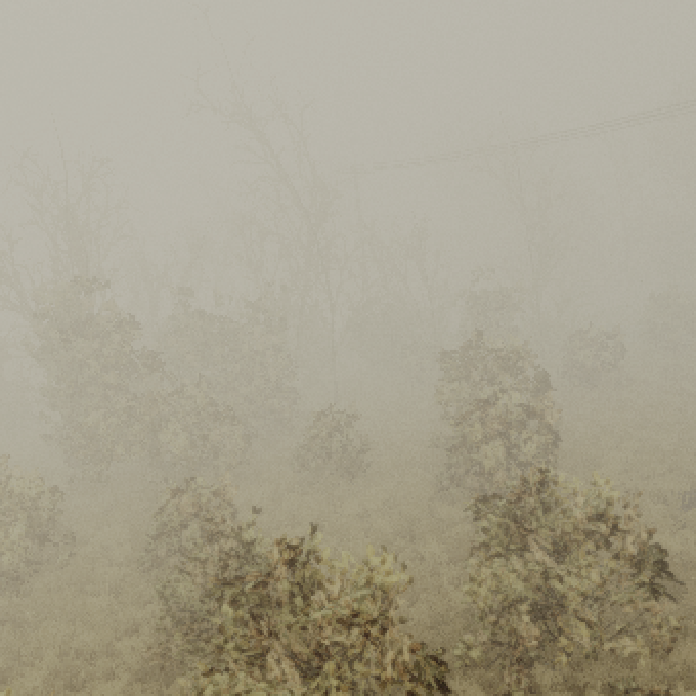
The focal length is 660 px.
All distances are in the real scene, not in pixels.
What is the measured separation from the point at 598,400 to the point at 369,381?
1051cm

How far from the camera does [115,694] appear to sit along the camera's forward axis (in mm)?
8892

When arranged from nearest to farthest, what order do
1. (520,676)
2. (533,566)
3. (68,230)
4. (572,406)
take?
1. (520,676)
2. (533,566)
3. (68,230)
4. (572,406)

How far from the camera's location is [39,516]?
1346 centimetres

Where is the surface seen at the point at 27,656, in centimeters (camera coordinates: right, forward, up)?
(-507, 998, -485)

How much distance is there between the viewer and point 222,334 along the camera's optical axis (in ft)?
76.9

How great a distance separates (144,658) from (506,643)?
5.27m

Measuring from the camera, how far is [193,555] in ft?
28.6

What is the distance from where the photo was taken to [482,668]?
9405 mm

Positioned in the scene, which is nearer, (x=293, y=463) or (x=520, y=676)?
(x=520, y=676)

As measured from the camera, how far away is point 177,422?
58.5 feet

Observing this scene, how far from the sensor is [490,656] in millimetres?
9622

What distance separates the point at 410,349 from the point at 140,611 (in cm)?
2106

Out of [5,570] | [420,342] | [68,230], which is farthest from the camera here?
[420,342]

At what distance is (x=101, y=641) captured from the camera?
10325mm

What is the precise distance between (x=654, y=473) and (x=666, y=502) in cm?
142

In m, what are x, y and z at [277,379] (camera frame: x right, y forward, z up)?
(-2.55, 22.64, -1.11)

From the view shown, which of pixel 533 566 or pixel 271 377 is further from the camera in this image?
pixel 271 377

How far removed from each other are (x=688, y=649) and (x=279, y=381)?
1597 centimetres

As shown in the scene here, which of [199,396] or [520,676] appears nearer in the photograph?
[520,676]

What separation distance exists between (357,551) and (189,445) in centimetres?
743

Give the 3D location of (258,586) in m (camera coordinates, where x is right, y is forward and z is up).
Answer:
(-0.94, 6.71, -2.45)
